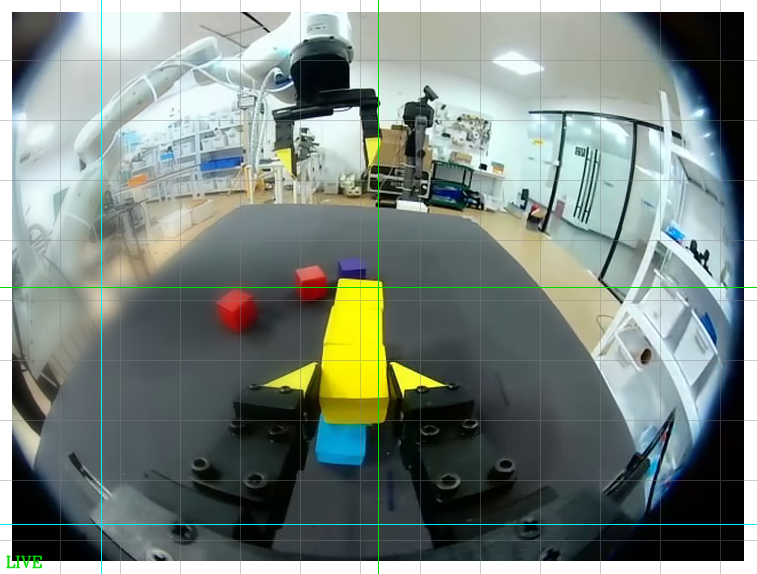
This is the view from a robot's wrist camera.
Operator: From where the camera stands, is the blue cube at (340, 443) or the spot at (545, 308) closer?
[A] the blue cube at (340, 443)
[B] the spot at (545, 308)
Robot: A
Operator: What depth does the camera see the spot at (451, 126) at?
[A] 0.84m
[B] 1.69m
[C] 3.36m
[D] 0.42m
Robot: C
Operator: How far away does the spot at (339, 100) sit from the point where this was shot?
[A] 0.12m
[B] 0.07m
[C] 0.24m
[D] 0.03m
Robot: C
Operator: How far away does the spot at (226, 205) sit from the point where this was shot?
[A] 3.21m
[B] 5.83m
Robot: A
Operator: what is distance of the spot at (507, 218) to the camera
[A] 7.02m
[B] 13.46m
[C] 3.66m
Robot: C
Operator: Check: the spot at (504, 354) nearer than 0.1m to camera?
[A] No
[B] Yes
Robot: A
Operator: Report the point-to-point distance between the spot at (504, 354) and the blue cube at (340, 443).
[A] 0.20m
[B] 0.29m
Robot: A
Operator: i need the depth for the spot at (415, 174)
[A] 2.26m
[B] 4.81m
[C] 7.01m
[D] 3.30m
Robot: A
